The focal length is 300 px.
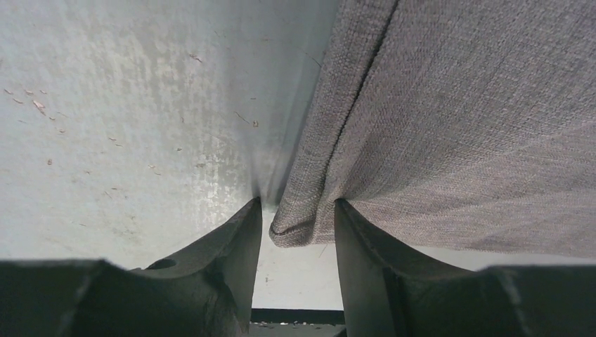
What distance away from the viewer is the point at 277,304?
25.0 cm

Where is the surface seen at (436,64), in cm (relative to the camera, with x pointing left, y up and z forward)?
(-4.4, 3.4, 9.9)

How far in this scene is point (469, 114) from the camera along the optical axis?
0.114 meters

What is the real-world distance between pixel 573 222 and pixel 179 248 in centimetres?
23.2

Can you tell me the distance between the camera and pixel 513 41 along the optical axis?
9.4 centimetres

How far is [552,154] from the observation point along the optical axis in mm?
133

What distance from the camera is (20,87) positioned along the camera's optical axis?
9.9 centimetres

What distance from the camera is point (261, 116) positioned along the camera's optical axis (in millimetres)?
113

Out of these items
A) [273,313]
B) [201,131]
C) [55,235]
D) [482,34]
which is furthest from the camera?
[273,313]

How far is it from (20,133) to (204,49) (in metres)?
0.081

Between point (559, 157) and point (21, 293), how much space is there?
0.180m

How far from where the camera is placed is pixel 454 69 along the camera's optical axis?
0.330 feet

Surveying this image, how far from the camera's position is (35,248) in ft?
0.556

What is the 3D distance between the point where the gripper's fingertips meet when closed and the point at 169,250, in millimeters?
87

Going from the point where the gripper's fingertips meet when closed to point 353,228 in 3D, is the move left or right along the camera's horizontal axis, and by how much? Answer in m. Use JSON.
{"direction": "right", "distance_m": 0.019}

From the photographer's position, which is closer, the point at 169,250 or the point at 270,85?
the point at 270,85

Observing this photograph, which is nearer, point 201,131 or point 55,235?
point 201,131

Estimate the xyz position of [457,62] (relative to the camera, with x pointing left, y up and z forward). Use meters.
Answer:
(-0.052, 0.035, 0.099)

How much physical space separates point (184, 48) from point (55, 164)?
0.268 ft

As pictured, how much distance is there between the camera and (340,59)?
0.301 feet

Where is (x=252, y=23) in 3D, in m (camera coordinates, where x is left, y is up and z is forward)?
(0.014, 0.042, 0.088)

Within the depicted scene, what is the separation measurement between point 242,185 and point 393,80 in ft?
0.260

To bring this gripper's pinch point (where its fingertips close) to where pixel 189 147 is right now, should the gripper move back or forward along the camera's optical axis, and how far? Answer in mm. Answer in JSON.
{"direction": "back", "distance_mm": 28}

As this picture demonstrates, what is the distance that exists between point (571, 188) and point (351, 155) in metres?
0.121

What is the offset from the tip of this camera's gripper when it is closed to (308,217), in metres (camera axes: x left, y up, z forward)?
(-0.006, -0.007, 0.000)

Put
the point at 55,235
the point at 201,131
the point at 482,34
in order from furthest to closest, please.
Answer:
the point at 55,235, the point at 201,131, the point at 482,34

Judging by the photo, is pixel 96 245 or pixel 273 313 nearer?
pixel 96 245
